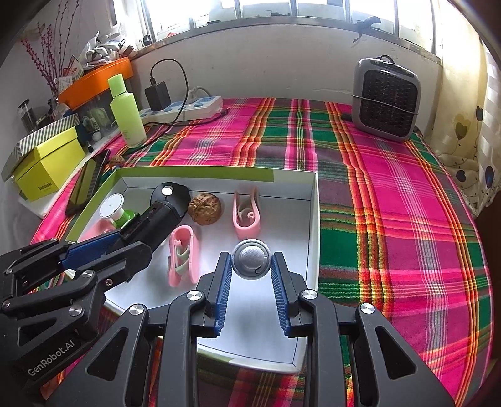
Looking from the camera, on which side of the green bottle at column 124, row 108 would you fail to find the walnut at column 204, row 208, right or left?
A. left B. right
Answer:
A.
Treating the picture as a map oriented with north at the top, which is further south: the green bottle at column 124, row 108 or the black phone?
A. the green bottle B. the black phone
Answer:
B.
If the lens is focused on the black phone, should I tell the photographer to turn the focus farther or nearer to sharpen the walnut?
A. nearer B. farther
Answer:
A.
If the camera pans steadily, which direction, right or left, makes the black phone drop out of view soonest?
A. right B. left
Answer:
A.
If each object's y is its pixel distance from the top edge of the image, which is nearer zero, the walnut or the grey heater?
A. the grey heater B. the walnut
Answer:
A.
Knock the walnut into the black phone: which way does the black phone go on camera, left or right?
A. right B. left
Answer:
B.
